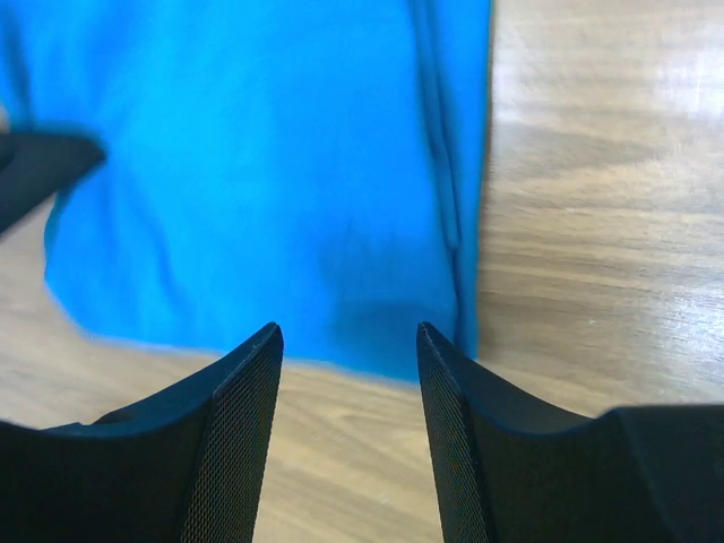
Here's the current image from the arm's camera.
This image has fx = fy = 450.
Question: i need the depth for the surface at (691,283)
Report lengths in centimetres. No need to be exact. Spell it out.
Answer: fourteen centimetres

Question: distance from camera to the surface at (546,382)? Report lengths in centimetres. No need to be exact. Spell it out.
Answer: seventeen centimetres

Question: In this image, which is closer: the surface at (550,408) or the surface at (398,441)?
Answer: the surface at (550,408)

